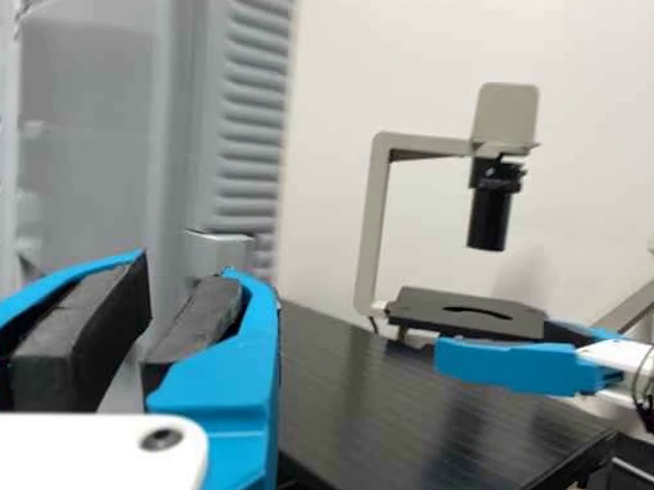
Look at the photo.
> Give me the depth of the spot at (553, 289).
About 80.5 cm from the camera.
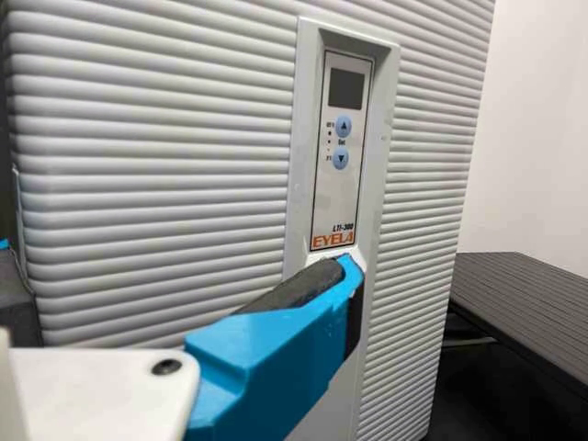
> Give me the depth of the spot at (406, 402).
About 34.5 cm from the camera.
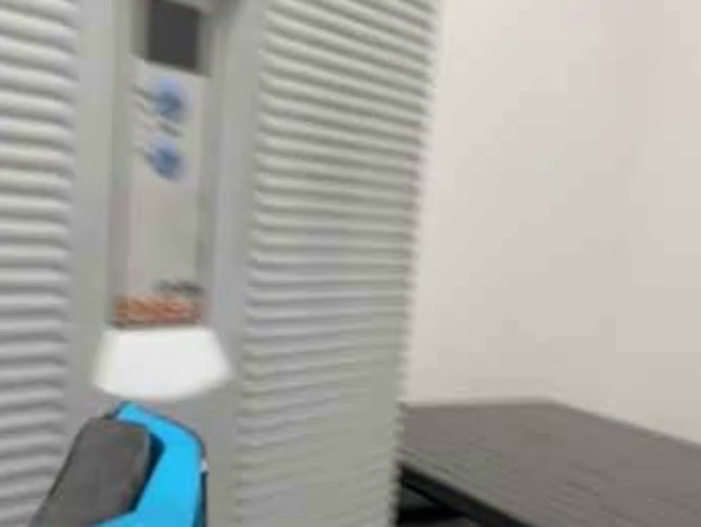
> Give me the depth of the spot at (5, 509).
About 26.0 cm from the camera.
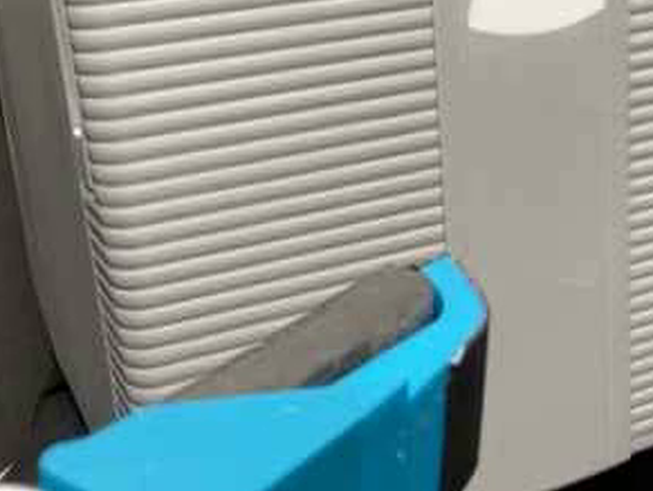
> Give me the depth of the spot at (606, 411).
About 41.1 cm from the camera.
